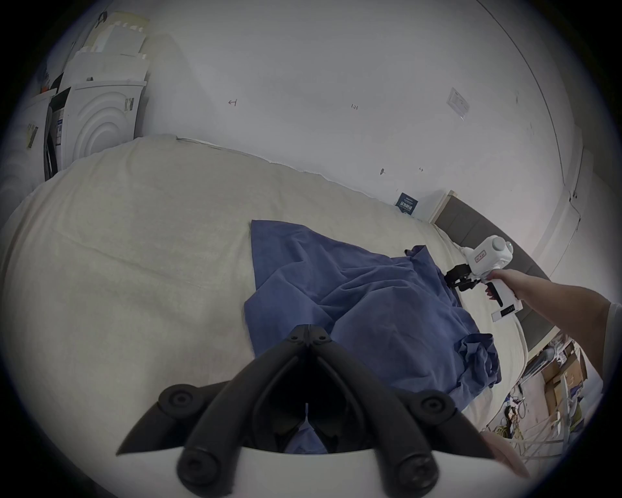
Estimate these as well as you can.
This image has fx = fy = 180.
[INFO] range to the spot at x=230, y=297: 20.0 cm
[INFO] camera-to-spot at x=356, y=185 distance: 110.0 cm
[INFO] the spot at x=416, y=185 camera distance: 112.9 cm
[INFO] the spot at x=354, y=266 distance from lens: 33.5 cm
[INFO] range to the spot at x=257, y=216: 36.1 cm
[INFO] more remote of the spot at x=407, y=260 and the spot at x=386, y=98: the spot at x=386, y=98
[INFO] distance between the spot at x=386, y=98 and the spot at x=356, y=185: 59.9 cm
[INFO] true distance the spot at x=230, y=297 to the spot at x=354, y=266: 22.4 cm
